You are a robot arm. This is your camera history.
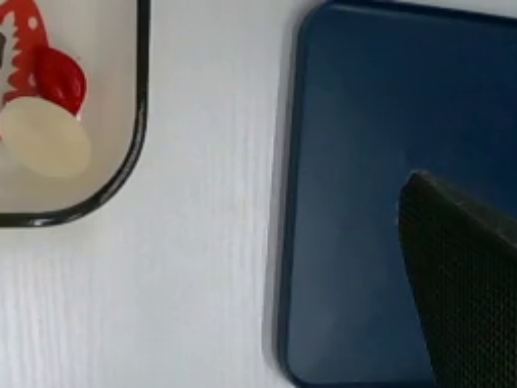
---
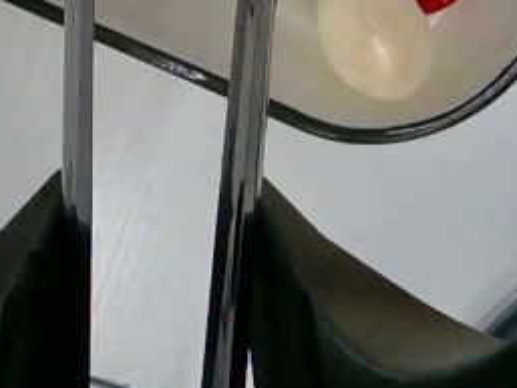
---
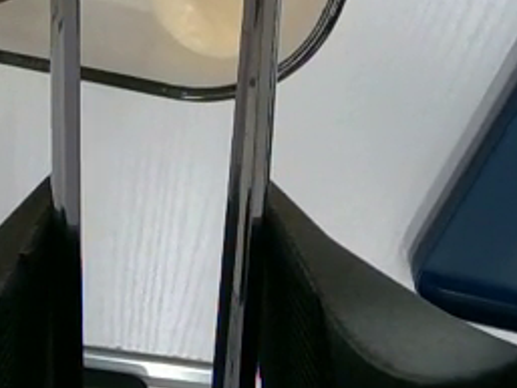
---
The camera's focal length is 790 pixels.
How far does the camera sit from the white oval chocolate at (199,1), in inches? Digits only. 9.1
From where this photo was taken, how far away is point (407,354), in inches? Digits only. 2.9
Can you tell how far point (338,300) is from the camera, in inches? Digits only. 3.6
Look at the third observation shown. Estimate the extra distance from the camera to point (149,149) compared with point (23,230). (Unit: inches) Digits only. 7.0
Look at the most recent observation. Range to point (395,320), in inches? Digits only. 3.4
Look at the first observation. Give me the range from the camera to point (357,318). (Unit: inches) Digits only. 15.3
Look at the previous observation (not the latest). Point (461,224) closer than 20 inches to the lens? Yes
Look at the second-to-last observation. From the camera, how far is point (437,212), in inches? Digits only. 10.6
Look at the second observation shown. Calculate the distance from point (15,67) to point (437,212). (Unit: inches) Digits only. 5.6
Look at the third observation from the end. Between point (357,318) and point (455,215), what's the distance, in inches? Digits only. 10.5
